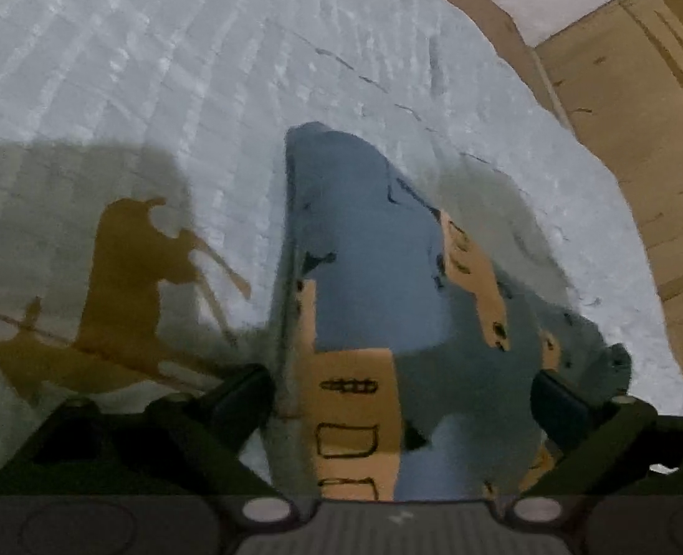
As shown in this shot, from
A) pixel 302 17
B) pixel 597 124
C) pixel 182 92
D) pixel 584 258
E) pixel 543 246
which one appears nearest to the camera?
pixel 182 92

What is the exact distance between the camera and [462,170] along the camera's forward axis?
0.294 metres

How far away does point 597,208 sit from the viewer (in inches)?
21.79

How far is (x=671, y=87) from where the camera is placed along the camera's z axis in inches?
34.20

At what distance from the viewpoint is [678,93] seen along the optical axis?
0.850m

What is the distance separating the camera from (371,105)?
0.248 m

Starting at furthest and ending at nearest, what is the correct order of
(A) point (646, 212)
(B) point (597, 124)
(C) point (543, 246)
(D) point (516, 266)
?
(B) point (597, 124), (A) point (646, 212), (C) point (543, 246), (D) point (516, 266)

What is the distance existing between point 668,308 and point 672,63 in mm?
658

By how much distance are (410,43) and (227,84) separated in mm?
211

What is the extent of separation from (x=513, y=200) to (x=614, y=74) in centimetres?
103.3

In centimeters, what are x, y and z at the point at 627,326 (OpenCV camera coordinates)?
(31.4, 5.8, 44.3)

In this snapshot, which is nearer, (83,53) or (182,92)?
(83,53)

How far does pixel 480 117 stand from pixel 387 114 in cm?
14.6

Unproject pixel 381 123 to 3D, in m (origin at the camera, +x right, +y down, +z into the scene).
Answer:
(0.021, -0.085, 0.247)

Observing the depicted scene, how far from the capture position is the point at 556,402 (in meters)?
0.116

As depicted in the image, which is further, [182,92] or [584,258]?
[584,258]

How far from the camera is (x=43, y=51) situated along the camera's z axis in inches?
4.60

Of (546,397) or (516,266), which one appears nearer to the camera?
(546,397)

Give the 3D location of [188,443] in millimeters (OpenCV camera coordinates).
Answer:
(-31, 32, 83)

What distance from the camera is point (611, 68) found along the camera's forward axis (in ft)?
3.380

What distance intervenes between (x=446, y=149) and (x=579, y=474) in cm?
25.6

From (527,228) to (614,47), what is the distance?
112.5 centimetres

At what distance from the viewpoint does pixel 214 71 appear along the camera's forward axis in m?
0.173
